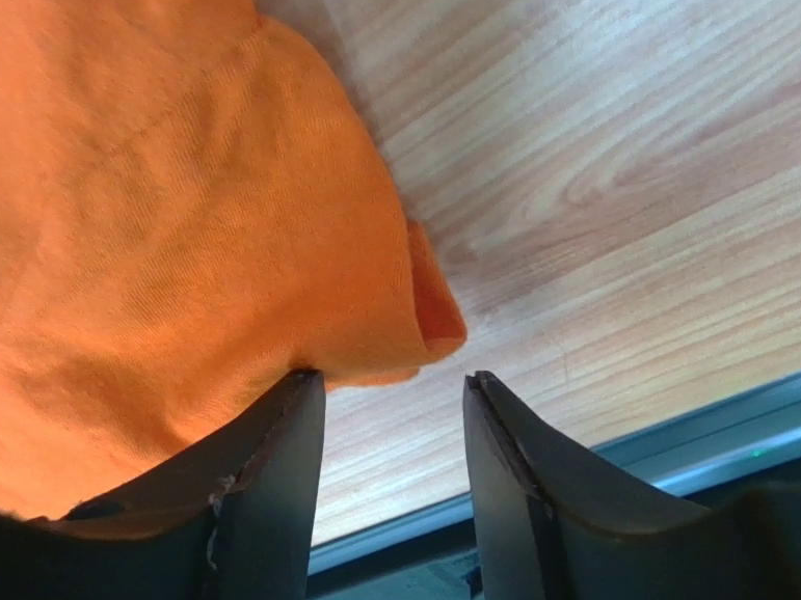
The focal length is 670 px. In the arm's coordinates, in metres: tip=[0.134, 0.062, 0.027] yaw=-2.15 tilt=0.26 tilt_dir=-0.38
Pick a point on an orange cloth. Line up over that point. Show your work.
Orange cloth: at (75, 230)
Spot straight below the gripper: (394, 332)
Offset right in the image ≈ -0.058 m
Offset up in the image ≈ 0.041 m
Image right, in the arm's axes = (cos(yaw), sin(yaw)) = (cos(-2.15), sin(-2.15)) = (-0.547, -0.837)
Image up, in the arm's axes = (-sin(yaw), cos(yaw)) = (0.837, -0.547)
Move = offset right × image right + offset up × image up = -0.058 × (-0.547, -0.837) + 0.041 × (0.837, -0.547) = (0.066, 0.026) m
New position = tip + move = (0.134, 0.062) + (0.066, 0.026) = (0.200, 0.088) m
Distance to move = √(0.066² + 0.026²) = 0.071 m
Lined up before the move (within 0.02 m)? 0.071 ≥ 0.02, so no
